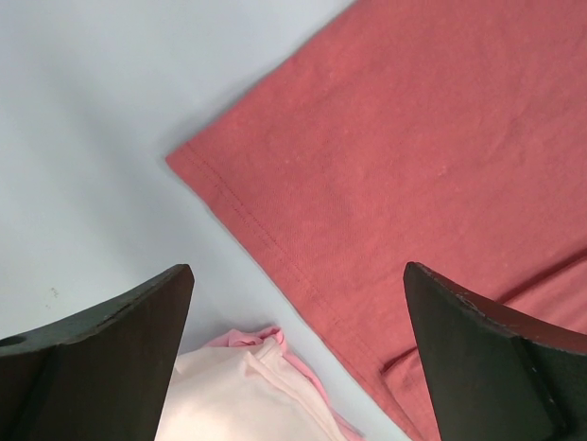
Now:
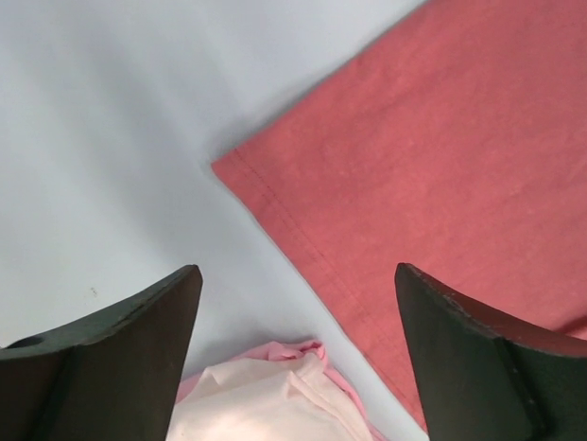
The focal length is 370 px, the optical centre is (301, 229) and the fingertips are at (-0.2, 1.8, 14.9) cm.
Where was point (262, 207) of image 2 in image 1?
[215, 197]
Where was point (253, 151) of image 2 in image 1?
[203, 144]
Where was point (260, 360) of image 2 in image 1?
[220, 347]
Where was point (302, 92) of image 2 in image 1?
[245, 89]
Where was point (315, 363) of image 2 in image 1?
[273, 347]
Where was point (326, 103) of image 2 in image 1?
[267, 98]
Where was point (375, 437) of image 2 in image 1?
[339, 423]
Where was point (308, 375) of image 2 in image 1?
[267, 357]
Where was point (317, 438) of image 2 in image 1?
[281, 424]
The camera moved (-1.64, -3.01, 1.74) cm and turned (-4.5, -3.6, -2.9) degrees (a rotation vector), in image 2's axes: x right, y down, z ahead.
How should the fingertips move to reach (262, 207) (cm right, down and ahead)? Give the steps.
Same point in image 1: (215, 197)
Lens distortion: small
Corrected for the turn = (215, 197) rotated by (4.5, 3.6, 2.9) degrees = (241, 164)
Disparity in y = 164 - 207 = -43 px
Pixels from centre = 164 - 229 = -65 px
Depth = (focal length * move down - pixels from centre * move ahead) / disparity = (370 * (-3.01) - (-65) * 1.74) / (-43) = (-1113.7 - (-113.1)) / (-43) = -1000.6 / (-43) = 23.3 cm
Right of the camera = (x - centre x) * depth / focal length = (262 - 301) * 23.3 / 370 = -2.5 cm
Down from the camera = (y - centre y) * depth / focal length = (207 - 229) * 23.3 / 370 = -1.4 cm
From the fingertips = (right, down, depth) - fingertips = (-2.5, -1.4, 23.3) - (-0.2, 1.8, 14.9) = (-2.3, -3.2, 8.4) cm
Would closing now pinch that exact spot? no
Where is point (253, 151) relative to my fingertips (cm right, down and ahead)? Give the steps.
Same point in image 1: (203, 144)
Lens distortion: small
Corrected for the turn = (203, 144) rotated by (4.5, 3.6, 2.9) degrees = (231, 110)
Disparity in y = 110 - 151 = -41 px
Pixels from centre = 110 - 229 = -119 px
Depth = (focal length * move down - pixels from centre * move ahead) / disparity = (370 * (-3.01) - (-119) * 1.74) / (-41) = (-1113.7 - (-207.06)) / (-41) = -906.64 / (-41) = 22.1 cm
Right of the camera = (x - centre x) * depth / focal length = (253 - 301) * 22.1 / 370 = -2.9 cm
Down from the camera = (y - centre y) * depth / focal length = (151 - 229) * 22.1 / 370 = -4.7 cm
From the fingertips = (right, down, depth) - fingertips = (-2.9, -4.7, 22.1) - (-0.2, 1.8, 14.9) = (-2.7, -6.5, 7.2) cm
Would closing now pinch that exact spot? no
